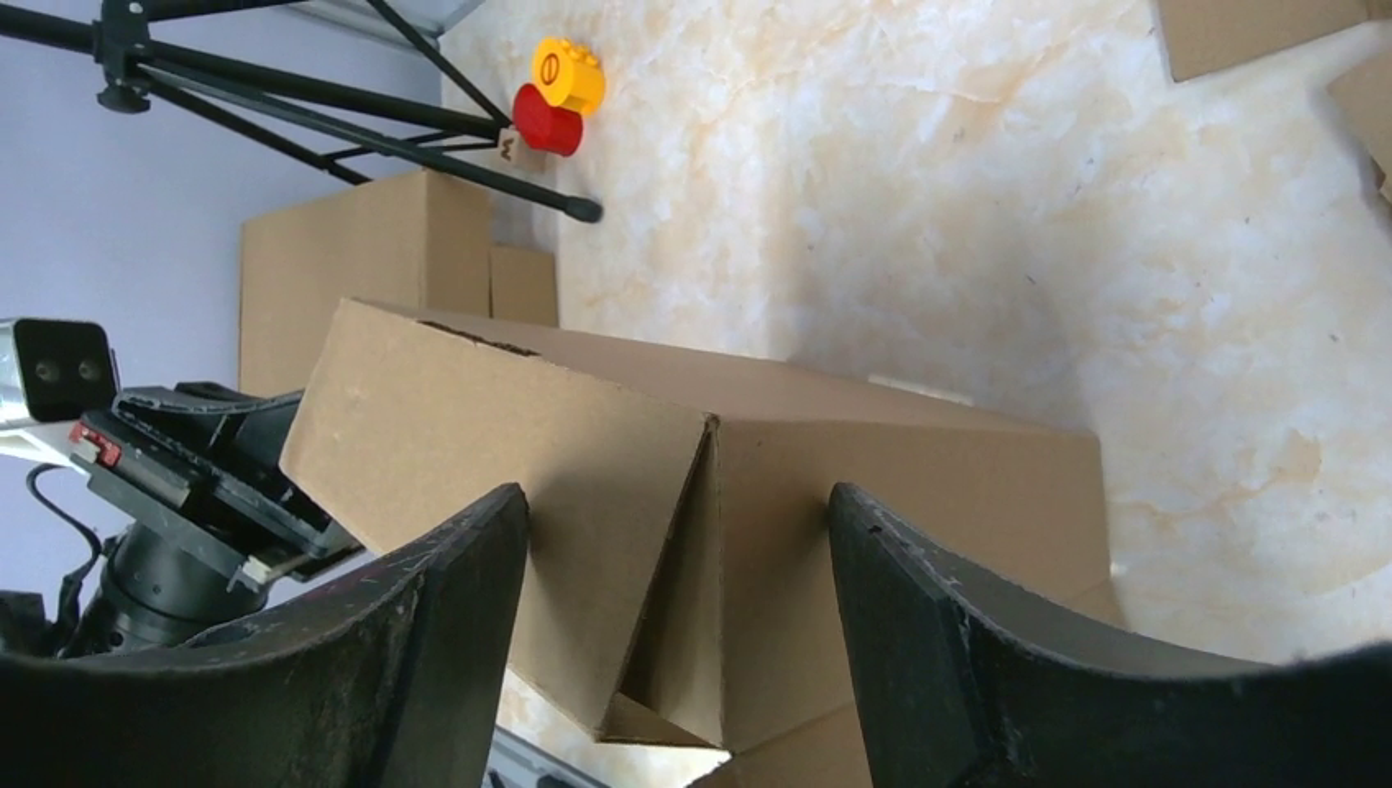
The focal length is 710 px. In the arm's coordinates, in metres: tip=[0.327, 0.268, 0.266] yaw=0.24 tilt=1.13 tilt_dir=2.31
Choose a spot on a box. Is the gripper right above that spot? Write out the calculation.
Box: pixel (678, 450)
Where the gripper would land: (677, 496)
Error right in the image ~ 0.015 m
Error up in the image ~ 0.010 m
Image right, in the arm's axes = (cos(yaw), sin(yaw)) = (cos(0.24), sin(0.24)) = (0.971, 0.238)
Image up, in the arm's axes = (-sin(yaw), cos(yaw)) = (-0.238, 0.971)
Move = error right * image right + error up * image up = 0.015 * (0.971, 0.238) + 0.010 * (-0.238, 0.971) = (0.012, 0.013) m
Goal = tip + move = (0.327, 0.268) + (0.012, 0.013) = (0.339, 0.281) m
Distance to move = sqrt(0.012**2 + 0.013**2) = 0.018 m
Lined up (within 0.02 m)? 0.018 < 0.02, so yes
